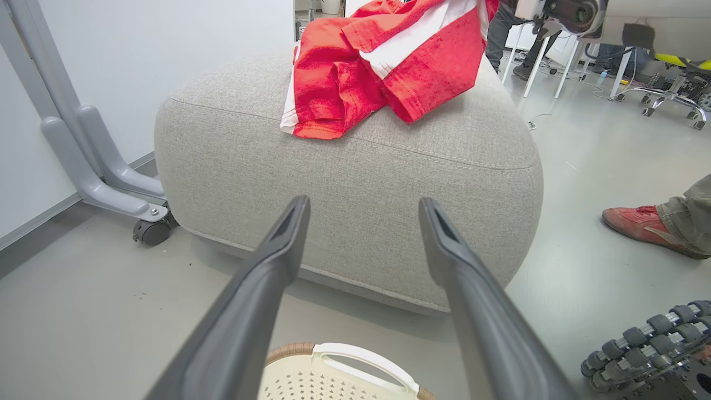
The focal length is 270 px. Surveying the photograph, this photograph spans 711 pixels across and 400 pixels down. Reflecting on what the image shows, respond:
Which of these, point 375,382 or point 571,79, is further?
point 571,79

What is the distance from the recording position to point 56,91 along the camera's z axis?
47.5cm

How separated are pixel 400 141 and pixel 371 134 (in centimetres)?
3.4

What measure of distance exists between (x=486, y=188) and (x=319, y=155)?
0.619ft

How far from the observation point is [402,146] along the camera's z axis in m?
0.307

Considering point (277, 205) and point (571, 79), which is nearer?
point (277, 205)

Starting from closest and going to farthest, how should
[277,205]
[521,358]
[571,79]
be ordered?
[521,358] < [277,205] < [571,79]

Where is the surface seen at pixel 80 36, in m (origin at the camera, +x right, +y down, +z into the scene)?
(-0.529, -0.296, 0.491)

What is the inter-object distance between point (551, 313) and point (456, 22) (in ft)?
1.808

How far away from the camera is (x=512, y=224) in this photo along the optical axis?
30.4 cm

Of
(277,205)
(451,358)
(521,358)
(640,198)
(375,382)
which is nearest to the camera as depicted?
(521,358)

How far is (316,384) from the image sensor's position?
322 millimetres

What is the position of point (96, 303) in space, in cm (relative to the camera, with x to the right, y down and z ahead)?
(-44.9, 19.7, 45.0)

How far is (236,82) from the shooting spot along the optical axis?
0.375m

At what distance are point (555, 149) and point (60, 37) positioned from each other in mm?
1557

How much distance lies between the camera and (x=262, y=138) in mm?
335

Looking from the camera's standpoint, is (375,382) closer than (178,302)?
Yes

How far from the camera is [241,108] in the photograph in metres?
0.347

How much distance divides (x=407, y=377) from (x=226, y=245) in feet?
1.110

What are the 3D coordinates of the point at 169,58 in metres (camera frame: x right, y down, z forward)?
(-0.481, -0.343, 0.689)

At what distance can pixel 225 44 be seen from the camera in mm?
866

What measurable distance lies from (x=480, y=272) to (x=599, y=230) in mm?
934

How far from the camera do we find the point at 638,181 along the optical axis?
3.289 ft
